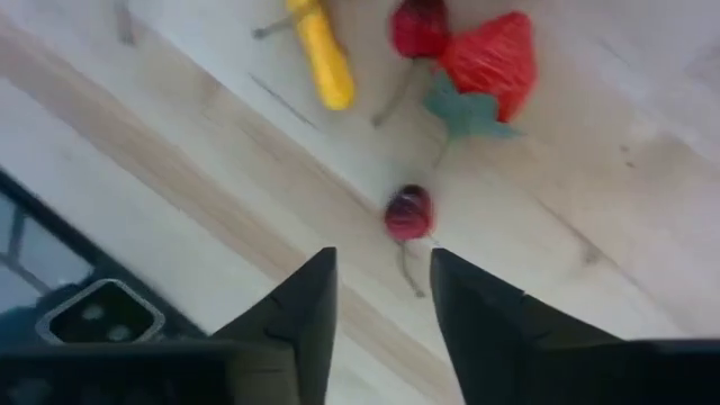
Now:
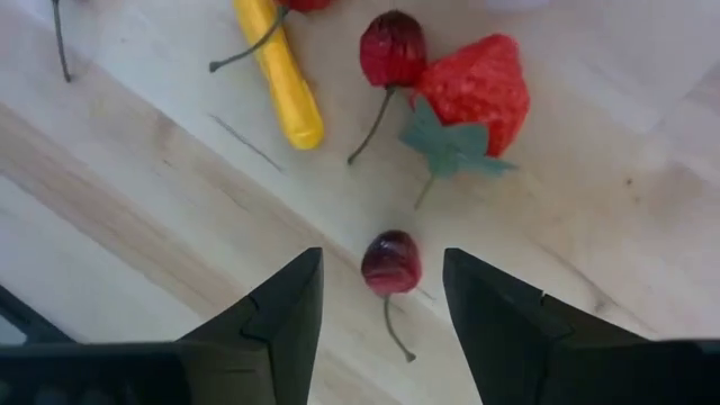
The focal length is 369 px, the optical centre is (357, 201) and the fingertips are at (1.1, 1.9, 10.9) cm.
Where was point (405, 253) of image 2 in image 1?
[421, 205]
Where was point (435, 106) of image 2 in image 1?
[454, 76]
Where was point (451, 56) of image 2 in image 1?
[471, 32]
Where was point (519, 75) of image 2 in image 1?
[530, 51]
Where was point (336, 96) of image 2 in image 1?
[367, 61]
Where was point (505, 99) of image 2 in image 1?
[515, 72]
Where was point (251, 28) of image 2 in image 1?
[293, 0]
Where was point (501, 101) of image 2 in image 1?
[511, 74]
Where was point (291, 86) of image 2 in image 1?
[327, 53]
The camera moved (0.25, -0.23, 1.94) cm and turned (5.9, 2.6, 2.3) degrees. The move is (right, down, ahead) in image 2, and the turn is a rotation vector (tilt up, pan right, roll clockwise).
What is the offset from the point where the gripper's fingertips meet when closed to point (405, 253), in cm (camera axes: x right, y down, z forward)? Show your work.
Match in image 1: (421, 205)
Lens distortion: small
Without the rotation = (421, 205) rotated by (-5.9, -2.6, -2.3) degrees = (405, 241)
Parallax in y = 241 - 253 = -12 px
Pixels from centre = 241 - 201 = 40 px
Depth = (focal length * move down - pixels from centre * move ahead) / parallax = (369 * (-0.23) - 40 * 1.94) / (-12) = (-84.87 - 77.6) / (-12) = -162.47 / (-12) = 13.5 cm
Right of the camera = (x - centre x) * depth / focal length = (405 - 357) * 13.5 / 369 = 1.8 cm
Down from the camera = (y - centre y) * depth / focal length = (253 - 201) * 13.5 / 369 = 1.9 cm
Offset = (right, down, depth) - fingertips = (1.8, 1.9, 13.5) - (1.1, 1.9, 10.9) = (0.7, 0.0, 2.6) cm
Between the fingers? no
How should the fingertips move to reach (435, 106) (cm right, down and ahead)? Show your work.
Match in image 1: (454, 76)
Lens distortion: small
Without the rotation = (454, 76) rotated by (-5.9, -2.6, -2.3) degrees = (430, 115)
Parallax in y = 115 - 106 = 9 px, too small to triangulate
Estimated depth ~ 9.4 cm
Right of the camera = (x - centre x) * depth / focal length = (435 - 357) * 9.4 / 369 = 2.0 cm
Down from the camera = (y - centre y) * depth / focal length = (106 - 201) * 9.4 / 369 = -2.4 cm
Offset = (right, down, depth) - fingertips = (2.0, -2.4, 9.4) - (1.1, 1.9, 10.9) = (0.9, -4.3, -1.5) cm
Between the fingers? no
